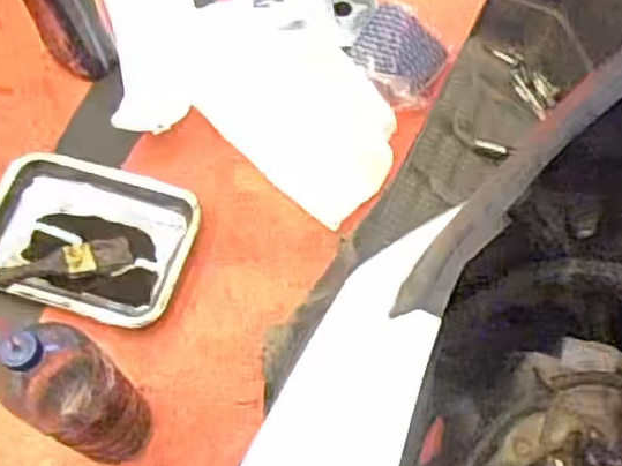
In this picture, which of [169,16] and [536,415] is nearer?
[536,415]

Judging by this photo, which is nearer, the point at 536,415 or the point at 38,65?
the point at 536,415

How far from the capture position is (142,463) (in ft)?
3.034

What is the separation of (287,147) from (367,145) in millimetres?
113

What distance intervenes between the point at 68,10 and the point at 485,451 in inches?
32.00

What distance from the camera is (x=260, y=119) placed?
1109mm

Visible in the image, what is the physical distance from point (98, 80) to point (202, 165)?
22.8cm

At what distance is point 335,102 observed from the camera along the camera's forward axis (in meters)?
1.092

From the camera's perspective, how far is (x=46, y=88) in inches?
45.86

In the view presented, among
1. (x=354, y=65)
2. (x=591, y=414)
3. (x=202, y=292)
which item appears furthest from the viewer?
(x=354, y=65)

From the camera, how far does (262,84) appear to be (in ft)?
3.673

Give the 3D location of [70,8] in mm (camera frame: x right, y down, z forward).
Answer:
(-307, -288, 1023)

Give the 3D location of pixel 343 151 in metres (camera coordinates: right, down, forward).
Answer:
(0.045, -0.113, 1.082)

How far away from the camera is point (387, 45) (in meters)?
1.078

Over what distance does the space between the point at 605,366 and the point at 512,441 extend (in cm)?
8.3

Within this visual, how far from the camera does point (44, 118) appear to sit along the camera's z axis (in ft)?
3.792

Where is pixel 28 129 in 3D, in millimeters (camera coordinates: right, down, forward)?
(-405, -149, 1155)

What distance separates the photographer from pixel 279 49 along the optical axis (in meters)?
1.124

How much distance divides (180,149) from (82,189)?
14.0 cm

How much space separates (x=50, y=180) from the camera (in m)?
1.052

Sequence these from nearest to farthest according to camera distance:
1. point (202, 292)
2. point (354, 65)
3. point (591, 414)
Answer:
1. point (591, 414)
2. point (202, 292)
3. point (354, 65)

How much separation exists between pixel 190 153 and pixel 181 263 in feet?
0.489

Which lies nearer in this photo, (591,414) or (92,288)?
(591,414)
